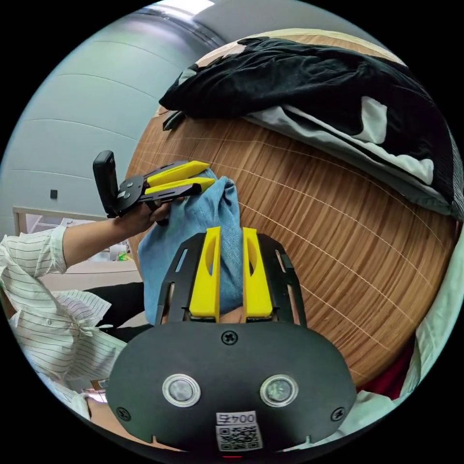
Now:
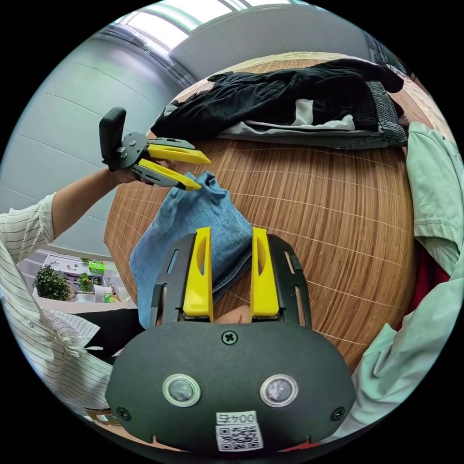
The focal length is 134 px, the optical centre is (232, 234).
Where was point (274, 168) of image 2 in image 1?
[313, 192]
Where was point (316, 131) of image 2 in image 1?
[387, 165]
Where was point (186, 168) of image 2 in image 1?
[200, 153]
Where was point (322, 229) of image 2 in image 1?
[340, 296]
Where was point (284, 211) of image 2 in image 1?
[308, 260]
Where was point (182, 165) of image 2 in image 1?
[196, 147]
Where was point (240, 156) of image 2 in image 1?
[271, 156]
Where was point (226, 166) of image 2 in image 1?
[249, 166]
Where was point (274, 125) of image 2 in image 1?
[328, 127]
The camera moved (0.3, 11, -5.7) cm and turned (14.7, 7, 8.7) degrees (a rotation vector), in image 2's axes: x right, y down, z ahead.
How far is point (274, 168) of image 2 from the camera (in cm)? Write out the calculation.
Same point in image 1: (313, 192)
Lens distortion: too large to triangulate
Depth ≈ 26.0 cm
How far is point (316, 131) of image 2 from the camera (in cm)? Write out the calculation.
Same point in image 1: (387, 165)
Lens distortion: too large to triangulate
Depth ≈ 17.9 cm
